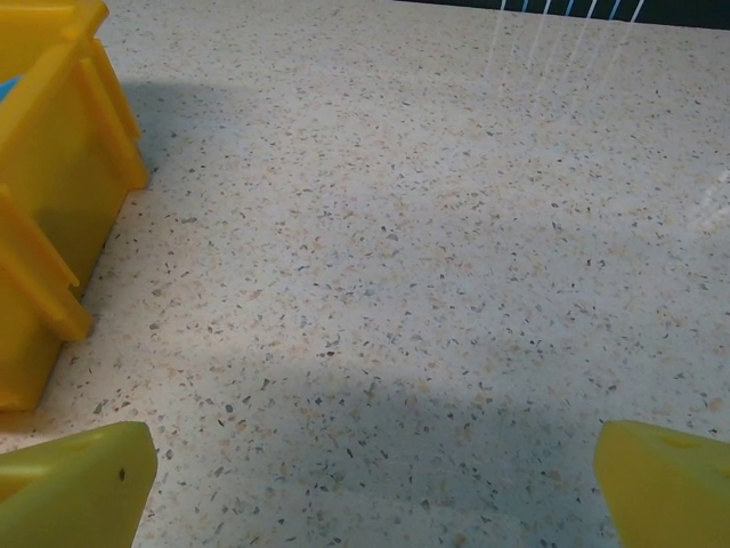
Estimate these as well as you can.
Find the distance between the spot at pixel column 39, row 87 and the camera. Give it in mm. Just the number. 151
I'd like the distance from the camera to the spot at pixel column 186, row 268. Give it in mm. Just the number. 204
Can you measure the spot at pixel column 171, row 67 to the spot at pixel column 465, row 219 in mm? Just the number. 234
